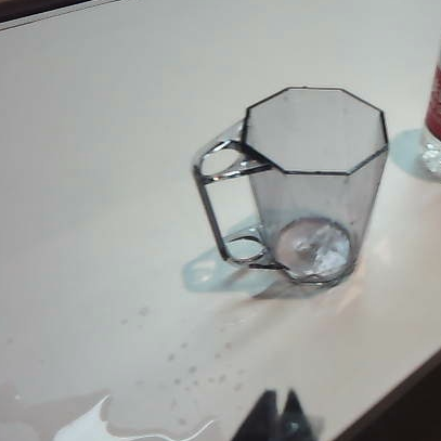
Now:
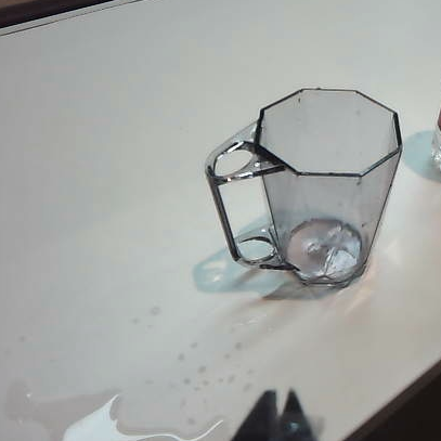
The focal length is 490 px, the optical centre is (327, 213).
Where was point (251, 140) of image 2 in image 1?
[238, 139]
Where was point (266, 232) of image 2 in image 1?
[254, 231]
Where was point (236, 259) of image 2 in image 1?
[225, 259]
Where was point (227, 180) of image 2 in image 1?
[213, 179]
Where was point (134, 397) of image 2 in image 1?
[125, 398]
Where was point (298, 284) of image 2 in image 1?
[288, 283]
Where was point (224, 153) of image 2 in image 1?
[210, 152]
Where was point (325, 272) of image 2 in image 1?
[315, 271]
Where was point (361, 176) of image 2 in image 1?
[348, 174]
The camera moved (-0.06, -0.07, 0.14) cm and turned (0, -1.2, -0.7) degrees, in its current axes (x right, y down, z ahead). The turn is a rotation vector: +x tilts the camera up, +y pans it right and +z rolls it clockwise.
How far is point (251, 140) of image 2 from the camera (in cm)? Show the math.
Match in image 1: (238, 139)
Lens distortion: small
Without the rotation = (238, 139) rotated by (0, 1.2, 0.7) degrees = (249, 138)
Disparity in x = 249 - 251 = -2 px, too small to triangulate
Depth ≈ 25.6 cm
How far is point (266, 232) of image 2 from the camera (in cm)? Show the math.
Match in image 1: (254, 231)
Lens distortion: small
Without the rotation = (254, 231) rotated by (0, 1.2, 0.7) degrees = (264, 230)
Disparity in x = 264 - 266 = -2 px, too small to triangulate
Depth ≈ 34.0 cm
